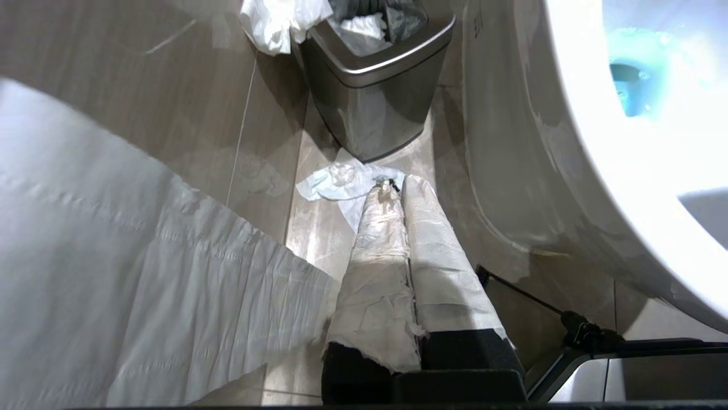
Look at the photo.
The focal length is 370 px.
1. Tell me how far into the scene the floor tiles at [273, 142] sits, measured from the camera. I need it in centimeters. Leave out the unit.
60.1
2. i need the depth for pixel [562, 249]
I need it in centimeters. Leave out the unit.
63.8
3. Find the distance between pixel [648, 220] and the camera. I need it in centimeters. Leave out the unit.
27.4
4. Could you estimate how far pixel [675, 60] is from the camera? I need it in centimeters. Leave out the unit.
48.3
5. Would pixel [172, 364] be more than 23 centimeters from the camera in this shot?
no
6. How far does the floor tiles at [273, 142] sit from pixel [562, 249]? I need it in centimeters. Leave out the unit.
52.2
